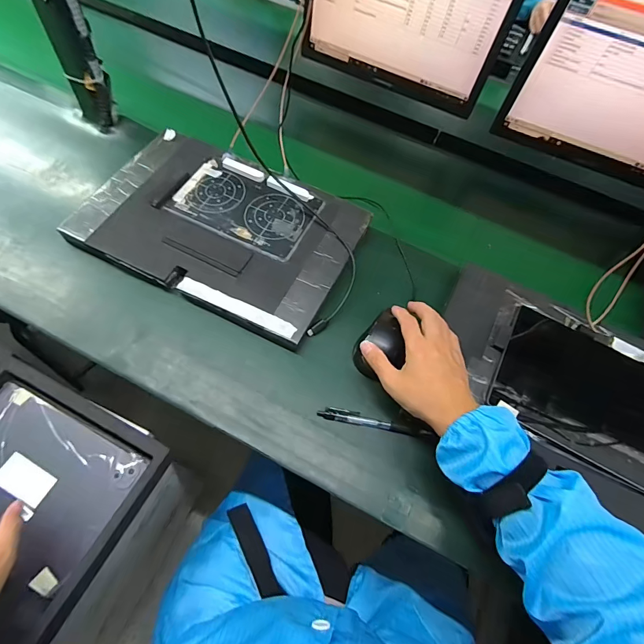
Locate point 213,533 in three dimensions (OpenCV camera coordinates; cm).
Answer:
(-16.5, 32.0, 55.4)

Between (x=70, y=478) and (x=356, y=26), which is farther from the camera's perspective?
(x=356, y=26)

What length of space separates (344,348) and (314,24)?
633 mm

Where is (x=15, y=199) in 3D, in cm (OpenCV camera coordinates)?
(-47.1, -18.9, 56.4)

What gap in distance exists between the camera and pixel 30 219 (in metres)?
0.54

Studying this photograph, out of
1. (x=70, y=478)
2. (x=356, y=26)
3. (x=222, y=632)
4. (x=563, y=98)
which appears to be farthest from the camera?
(x=356, y=26)

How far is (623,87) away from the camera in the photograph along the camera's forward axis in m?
0.57

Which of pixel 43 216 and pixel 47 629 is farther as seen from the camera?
pixel 43 216

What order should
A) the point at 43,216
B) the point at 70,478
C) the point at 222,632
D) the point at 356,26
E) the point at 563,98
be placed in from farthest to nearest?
the point at 356,26
the point at 563,98
the point at 43,216
the point at 70,478
the point at 222,632

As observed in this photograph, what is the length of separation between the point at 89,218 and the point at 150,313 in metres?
0.17

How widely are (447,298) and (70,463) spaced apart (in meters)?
0.57

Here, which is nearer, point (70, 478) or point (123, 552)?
point (70, 478)

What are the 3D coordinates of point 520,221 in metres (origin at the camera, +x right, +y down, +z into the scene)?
(0.434, -0.220, 0.801)

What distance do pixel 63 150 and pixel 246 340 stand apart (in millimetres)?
482

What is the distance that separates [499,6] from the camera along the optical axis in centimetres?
56.5

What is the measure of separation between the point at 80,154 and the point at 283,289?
0.45 m

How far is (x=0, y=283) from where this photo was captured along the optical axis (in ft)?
1.63

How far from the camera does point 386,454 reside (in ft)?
1.45

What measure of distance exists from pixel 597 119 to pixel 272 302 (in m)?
0.63

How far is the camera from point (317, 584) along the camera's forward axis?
510 mm

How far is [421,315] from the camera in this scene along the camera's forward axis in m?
0.47

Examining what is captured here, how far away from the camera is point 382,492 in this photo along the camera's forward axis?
1.389 feet

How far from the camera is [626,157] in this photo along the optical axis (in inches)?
25.37
